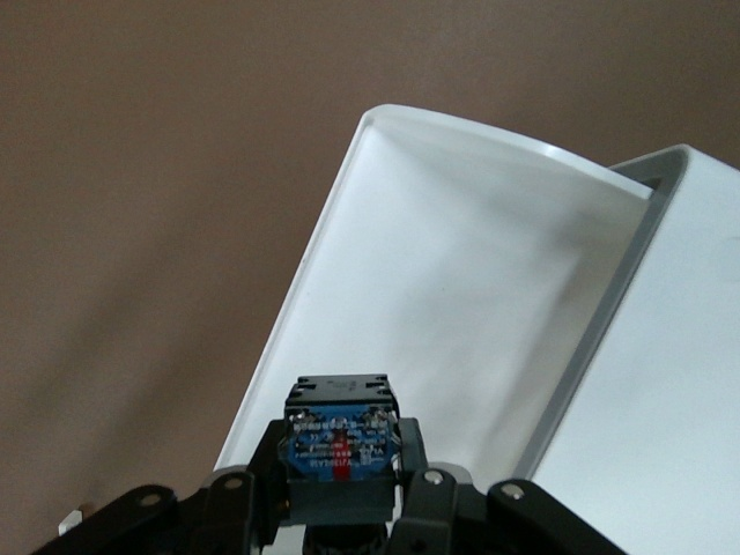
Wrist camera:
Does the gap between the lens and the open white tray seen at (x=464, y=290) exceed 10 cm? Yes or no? yes
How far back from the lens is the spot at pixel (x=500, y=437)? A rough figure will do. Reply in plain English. Depth: 22 cm.
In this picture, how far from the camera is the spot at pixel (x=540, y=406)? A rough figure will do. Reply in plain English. Close to 21 cm.
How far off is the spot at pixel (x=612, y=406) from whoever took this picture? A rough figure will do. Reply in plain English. 16 cm from the camera.
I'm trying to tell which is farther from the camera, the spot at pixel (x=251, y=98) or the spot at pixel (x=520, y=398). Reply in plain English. It would be the spot at pixel (x=251, y=98).
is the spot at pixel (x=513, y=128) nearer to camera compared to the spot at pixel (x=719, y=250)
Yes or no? no
